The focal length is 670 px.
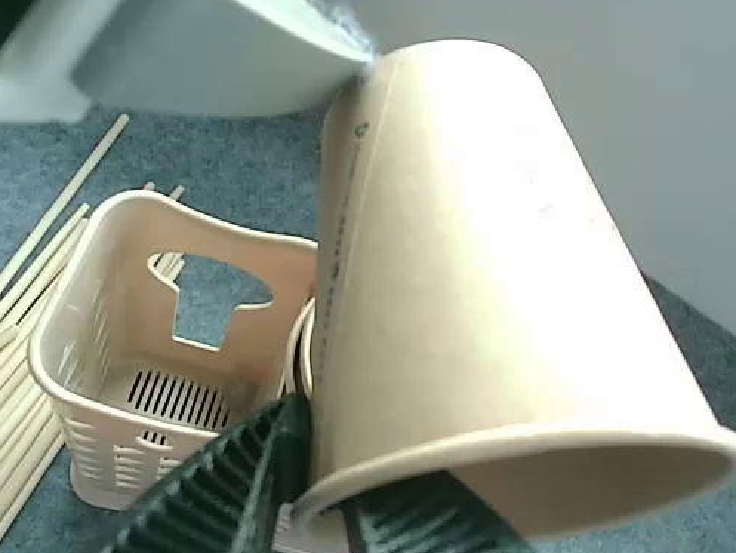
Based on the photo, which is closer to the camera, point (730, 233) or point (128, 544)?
point (128, 544)

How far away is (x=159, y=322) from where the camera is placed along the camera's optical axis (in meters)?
0.297

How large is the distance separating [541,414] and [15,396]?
29.2 cm

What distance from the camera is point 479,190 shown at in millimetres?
111

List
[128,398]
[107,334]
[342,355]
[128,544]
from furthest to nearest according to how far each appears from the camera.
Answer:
[128,398], [107,334], [342,355], [128,544]

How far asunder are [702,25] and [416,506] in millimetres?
378

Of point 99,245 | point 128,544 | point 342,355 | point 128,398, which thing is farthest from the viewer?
point 128,398

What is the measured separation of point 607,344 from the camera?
9.5cm

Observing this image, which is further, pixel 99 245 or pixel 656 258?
pixel 656 258

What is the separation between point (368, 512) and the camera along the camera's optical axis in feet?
0.314

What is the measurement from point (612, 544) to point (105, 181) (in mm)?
361

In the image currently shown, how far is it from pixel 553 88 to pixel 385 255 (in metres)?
0.376

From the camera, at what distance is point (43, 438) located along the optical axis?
305 millimetres

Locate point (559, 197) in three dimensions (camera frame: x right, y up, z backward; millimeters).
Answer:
(32, 13, -113)

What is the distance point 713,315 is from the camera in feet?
1.669

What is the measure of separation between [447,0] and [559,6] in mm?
73

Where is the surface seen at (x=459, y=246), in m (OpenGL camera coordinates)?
(0.015, 0.005, -0.106)

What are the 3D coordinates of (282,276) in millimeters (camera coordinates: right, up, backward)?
(-33, 0, -252)

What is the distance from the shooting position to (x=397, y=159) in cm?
12.0

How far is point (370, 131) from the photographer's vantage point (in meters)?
0.128

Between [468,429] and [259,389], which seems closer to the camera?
[468,429]

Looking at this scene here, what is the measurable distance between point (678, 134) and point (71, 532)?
1.342 feet

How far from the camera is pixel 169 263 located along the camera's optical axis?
0.377 m
